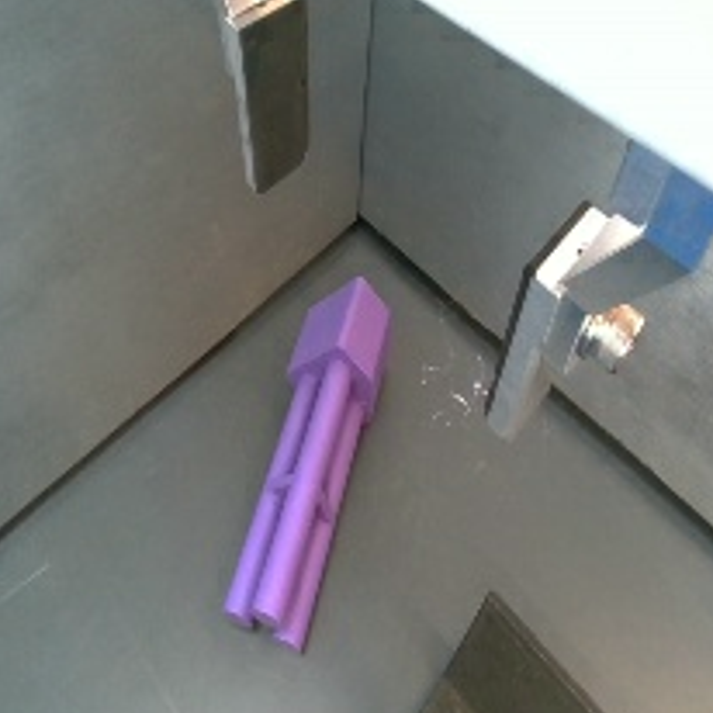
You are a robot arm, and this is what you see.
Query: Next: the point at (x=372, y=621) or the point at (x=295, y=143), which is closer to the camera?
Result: The closer one is the point at (x=295, y=143).
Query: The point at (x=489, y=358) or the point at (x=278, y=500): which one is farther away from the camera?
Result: The farther one is the point at (x=489, y=358).
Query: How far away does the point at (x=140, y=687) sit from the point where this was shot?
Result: That's 26.0 centimetres.
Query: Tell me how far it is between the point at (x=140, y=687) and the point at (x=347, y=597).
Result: About 10.8 centimetres apart.
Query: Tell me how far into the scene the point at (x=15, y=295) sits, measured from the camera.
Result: That's 29.2 centimetres.
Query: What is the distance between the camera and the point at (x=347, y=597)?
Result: I'd estimate 28.4 centimetres.
